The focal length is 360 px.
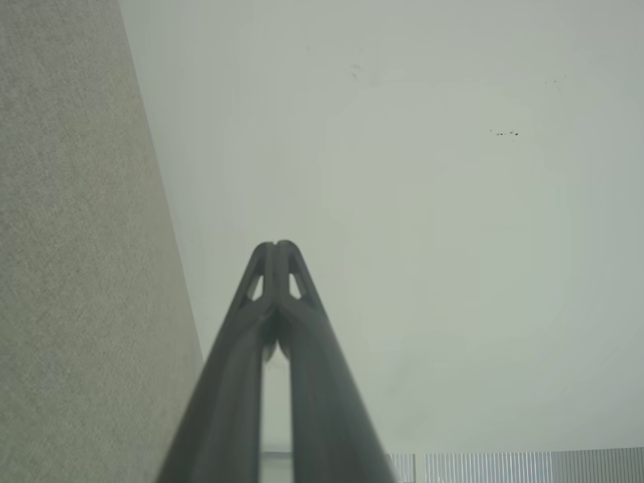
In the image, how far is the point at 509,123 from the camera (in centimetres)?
59.4

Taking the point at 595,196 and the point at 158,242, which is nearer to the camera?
the point at 158,242

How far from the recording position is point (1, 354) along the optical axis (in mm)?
156

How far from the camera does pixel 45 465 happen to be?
187mm

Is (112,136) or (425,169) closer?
(112,136)

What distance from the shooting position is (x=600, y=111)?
0.593 m

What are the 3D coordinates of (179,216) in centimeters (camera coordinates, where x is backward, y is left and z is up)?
(-64.0, 26.4, 4.7)

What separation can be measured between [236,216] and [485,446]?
96.0 centimetres

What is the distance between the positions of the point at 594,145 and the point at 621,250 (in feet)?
0.943

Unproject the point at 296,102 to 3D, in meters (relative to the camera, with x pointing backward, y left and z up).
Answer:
(-0.538, 0.040, 0.213)

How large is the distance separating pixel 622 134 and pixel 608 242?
24.5 centimetres

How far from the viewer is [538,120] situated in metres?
0.594

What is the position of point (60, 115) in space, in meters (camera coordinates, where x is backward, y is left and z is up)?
(-0.198, 0.158, 0.076)

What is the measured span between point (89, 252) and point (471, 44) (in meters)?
0.552

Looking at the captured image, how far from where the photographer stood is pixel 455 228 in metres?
0.713

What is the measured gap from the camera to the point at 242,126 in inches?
21.72

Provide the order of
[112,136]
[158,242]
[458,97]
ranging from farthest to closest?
[458,97], [158,242], [112,136]

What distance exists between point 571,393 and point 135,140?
1.142 metres

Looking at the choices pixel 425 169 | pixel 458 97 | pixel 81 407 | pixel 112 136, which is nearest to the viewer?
pixel 81 407

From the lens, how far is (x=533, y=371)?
0.927 m

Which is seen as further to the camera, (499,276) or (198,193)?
(499,276)

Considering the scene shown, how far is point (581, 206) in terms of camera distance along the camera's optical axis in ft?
2.310

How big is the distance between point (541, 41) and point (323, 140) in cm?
34.4
